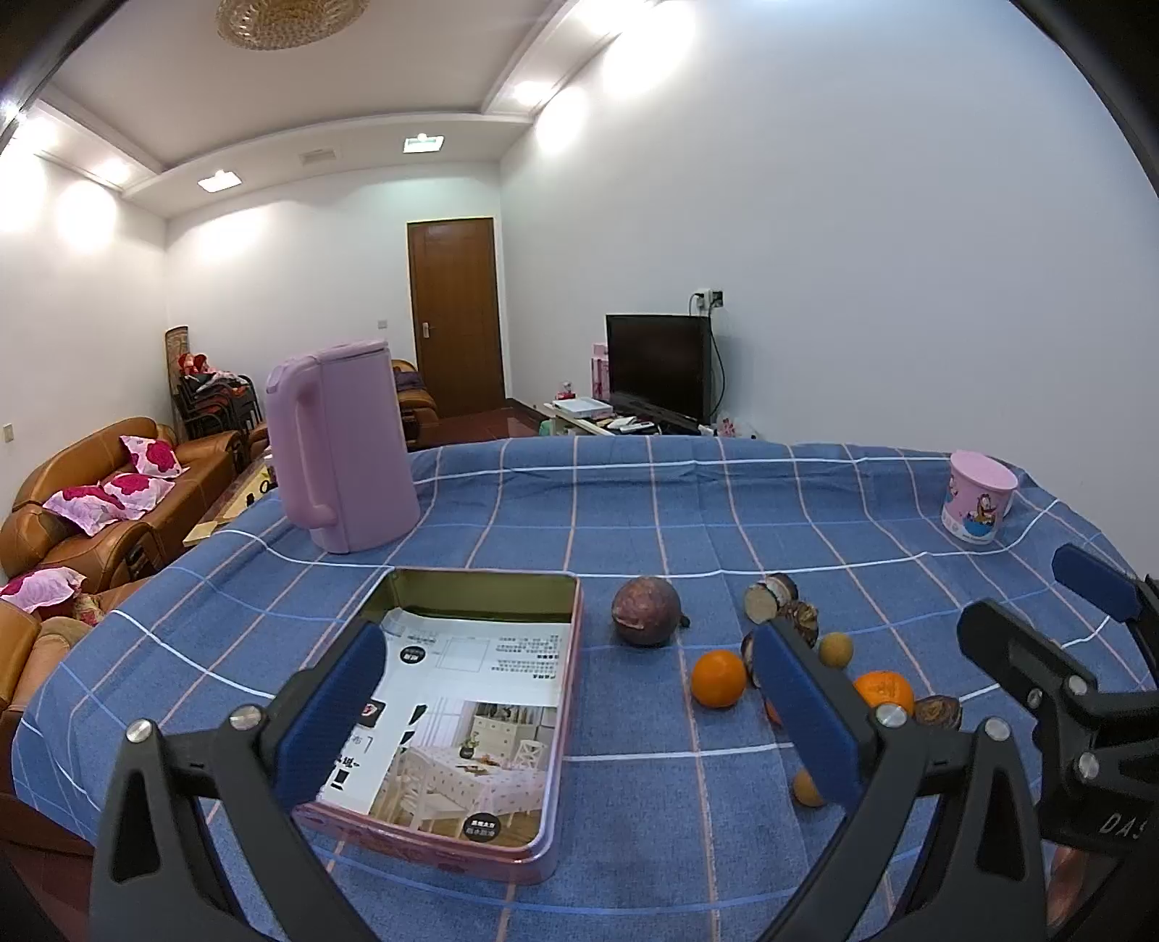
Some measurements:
The physical width of the purple passion fruit comes out to 4.8 cm.
The purple passion fruit lies at roughly 27.9 cm from the camera.
The tall pink kettle located at [340, 446] lies at a distance from the pink tin box located at [564, 725] of about 34.7 cm.
